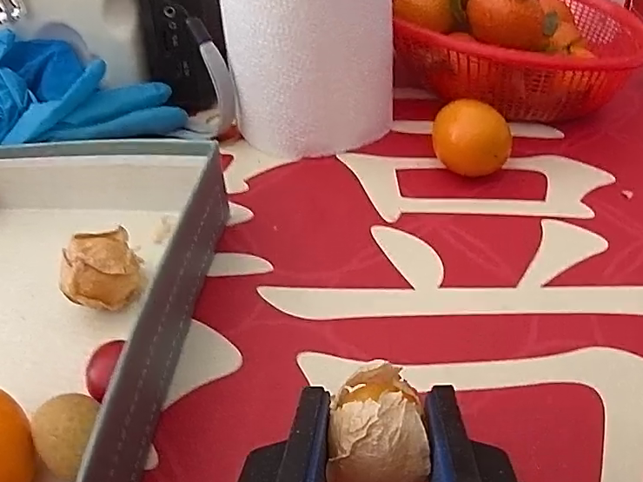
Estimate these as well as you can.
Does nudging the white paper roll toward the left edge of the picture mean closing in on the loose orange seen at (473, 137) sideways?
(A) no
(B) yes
A
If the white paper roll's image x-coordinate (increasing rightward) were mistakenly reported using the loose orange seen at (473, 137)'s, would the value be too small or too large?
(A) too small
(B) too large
B
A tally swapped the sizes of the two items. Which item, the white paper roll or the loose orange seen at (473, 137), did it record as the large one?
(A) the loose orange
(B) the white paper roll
A
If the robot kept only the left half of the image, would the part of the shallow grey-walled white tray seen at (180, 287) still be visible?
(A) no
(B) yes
B
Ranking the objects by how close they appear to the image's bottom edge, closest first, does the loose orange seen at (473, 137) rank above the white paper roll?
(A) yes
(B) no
A
